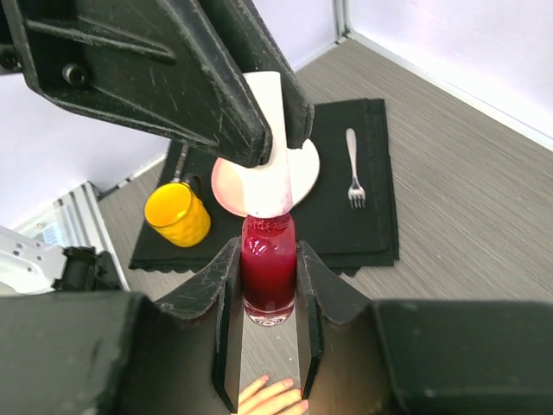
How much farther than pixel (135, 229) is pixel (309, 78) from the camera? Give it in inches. 4.2
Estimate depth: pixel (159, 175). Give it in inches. 28.7
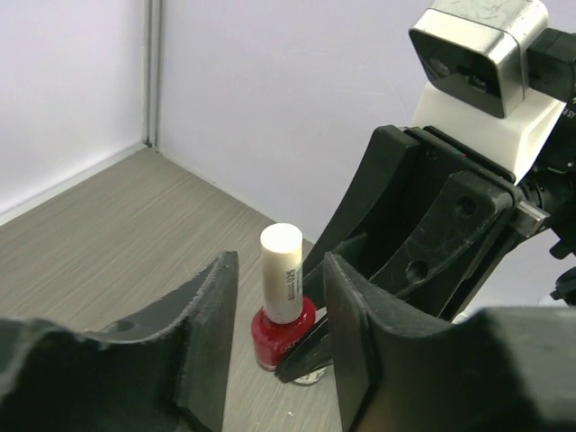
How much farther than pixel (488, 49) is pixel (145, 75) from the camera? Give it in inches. 27.1
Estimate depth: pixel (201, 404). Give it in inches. 3.0
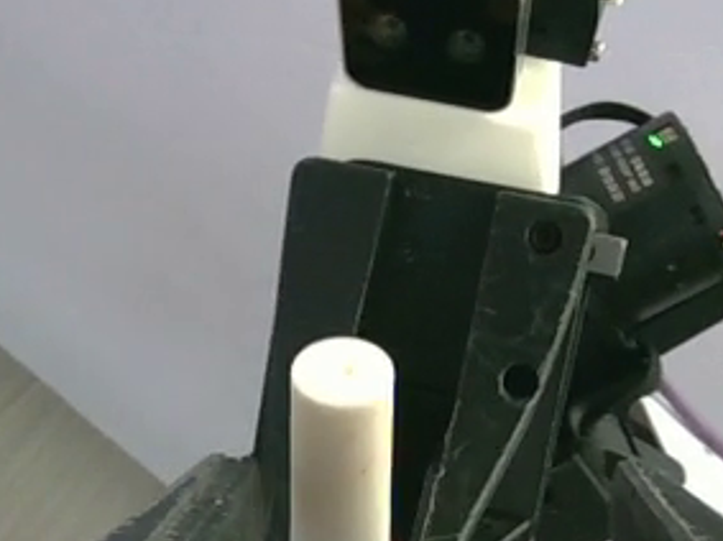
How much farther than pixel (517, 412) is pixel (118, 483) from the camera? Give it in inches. 23.6
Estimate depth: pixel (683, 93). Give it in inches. 27.6
